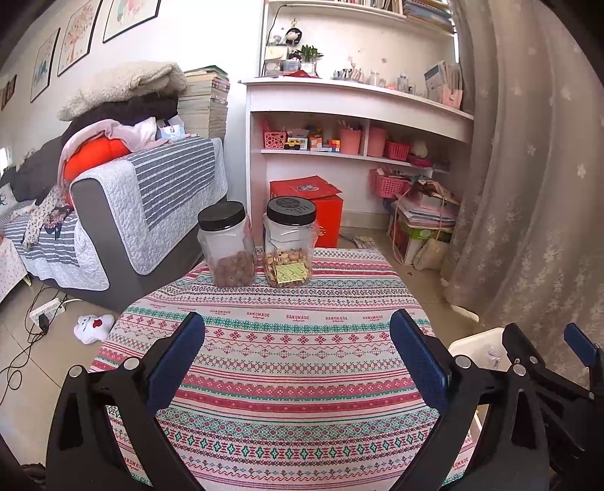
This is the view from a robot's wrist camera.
distant one of the patterned tablecloth seen at (287, 378), the sofa seen at (125, 212):
The sofa.
range to the point at (350, 337):
0.372 meters.
the point at (470, 157) z-depth:
0.754 meters.
depth to the point at (167, 333):
0.347 meters.
camera range to the point at (421, 170):
1.132 meters.
